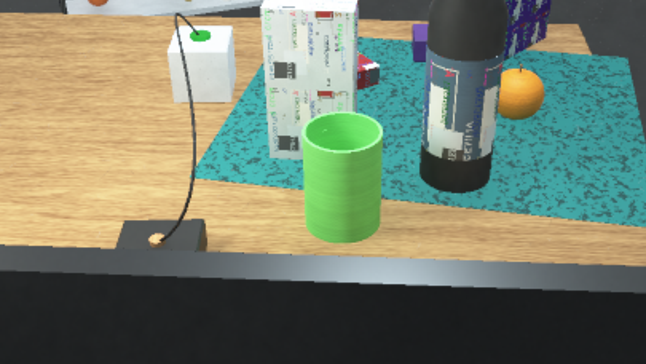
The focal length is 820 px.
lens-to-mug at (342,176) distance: 73.9 cm
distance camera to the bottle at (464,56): 76.3 cm
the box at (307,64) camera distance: 84.1 cm
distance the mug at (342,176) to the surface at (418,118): 27.0 cm
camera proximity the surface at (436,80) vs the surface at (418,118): The surface at (436,80)
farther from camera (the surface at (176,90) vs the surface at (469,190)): The surface at (176,90)
